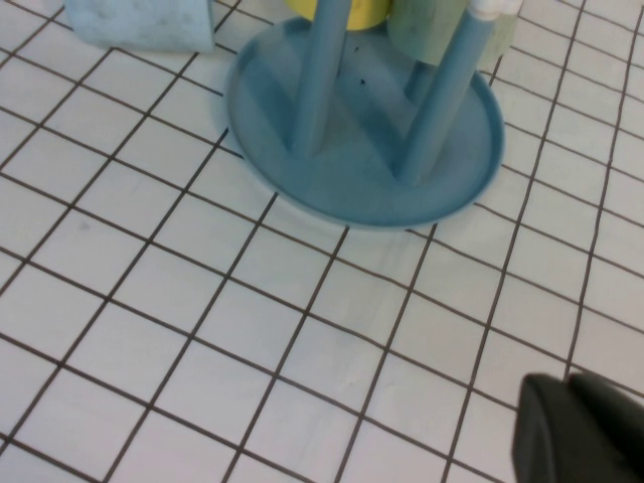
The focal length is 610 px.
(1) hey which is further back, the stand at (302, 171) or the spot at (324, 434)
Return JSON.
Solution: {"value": "stand at (302, 171)"}
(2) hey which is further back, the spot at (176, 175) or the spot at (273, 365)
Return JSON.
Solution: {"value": "spot at (176, 175)"}
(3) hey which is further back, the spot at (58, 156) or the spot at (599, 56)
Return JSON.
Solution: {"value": "spot at (599, 56)"}
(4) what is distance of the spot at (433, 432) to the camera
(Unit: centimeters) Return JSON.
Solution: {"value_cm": 31.4}
